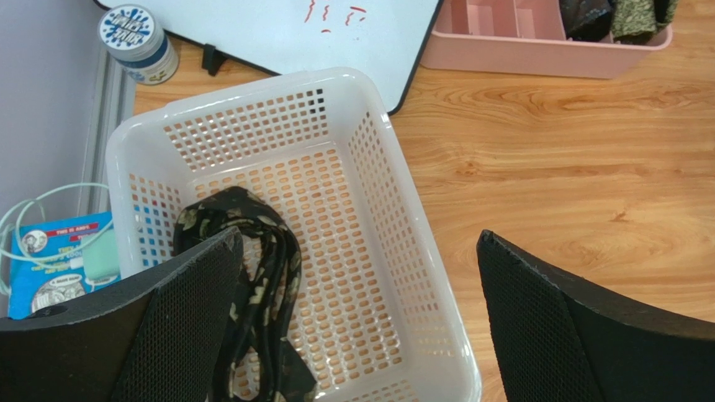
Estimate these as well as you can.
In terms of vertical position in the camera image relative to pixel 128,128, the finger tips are further down.
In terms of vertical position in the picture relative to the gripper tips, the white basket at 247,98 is further up.
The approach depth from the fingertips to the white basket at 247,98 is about 23.7 cm.
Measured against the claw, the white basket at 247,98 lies left.
